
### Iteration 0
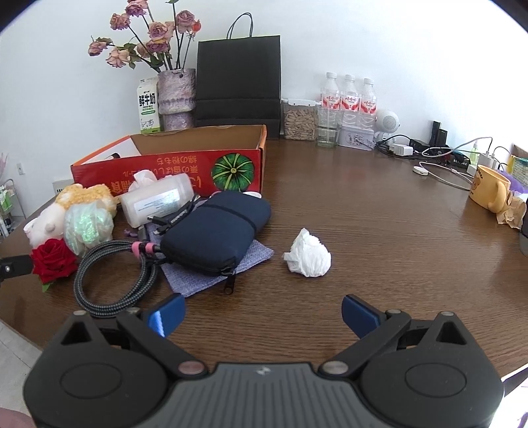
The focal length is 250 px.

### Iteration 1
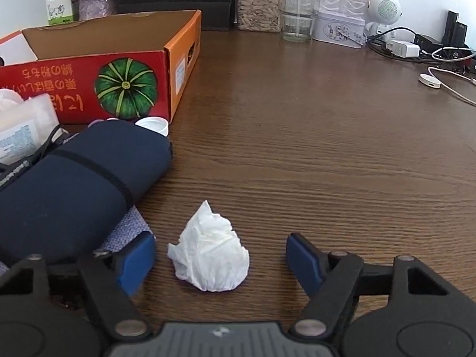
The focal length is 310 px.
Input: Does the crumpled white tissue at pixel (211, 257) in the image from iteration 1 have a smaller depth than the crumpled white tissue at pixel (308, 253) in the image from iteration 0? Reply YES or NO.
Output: YES
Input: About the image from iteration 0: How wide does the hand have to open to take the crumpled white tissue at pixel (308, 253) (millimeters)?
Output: 40
